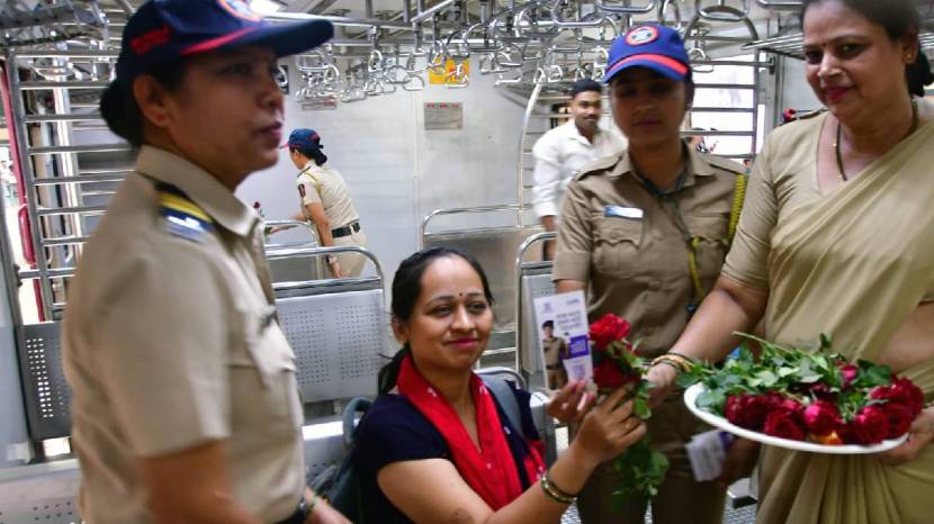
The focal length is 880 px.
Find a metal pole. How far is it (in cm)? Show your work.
Location: (27, 183)
Opposite edges: (11, 51), (45, 318)
Span in the image = √((45 - 11)² + (318 - 51)²) = 269 px
Physical span ≈ 90.9 cm
Depth = focal length · physical span / span in the image = 880 · 90.9 / 269 = 297.4 cm
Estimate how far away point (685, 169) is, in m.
1.896
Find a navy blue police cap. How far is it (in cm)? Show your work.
Location: (649, 52)
Opposite edges: (610, 53), (686, 52)
Span in the image = √((686 - 610)² + (53 - 52)²) = 76 px
Physical span ≈ 15.7 cm
Depth = focal length · physical span / span in the image = 880 · 15.7 / 76 = 181.8 cm
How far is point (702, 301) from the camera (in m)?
1.840
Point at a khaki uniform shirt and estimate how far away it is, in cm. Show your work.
Location: (644, 243)
Opposite edges: (592, 319), (707, 155)
Span in the image = √((707 - 592)² + (319 - 155)²) = 200 px
Physical span ≈ 42.6 cm
Depth = focal length · physical span / span in the image = 880 · 42.6 / 200 = 187.4 cm
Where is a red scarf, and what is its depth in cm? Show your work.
Location: (463, 449)
Opposite edges: (402, 361), (521, 494)
Span in the image = √((521 - 402)² + (494 - 361)²) = 178 px
Physical span ≈ 34.5 cm
Depth = focal length · physical span / span in the image = 880 · 34.5 / 178 = 170.6 cm
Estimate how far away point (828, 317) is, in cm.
158.4
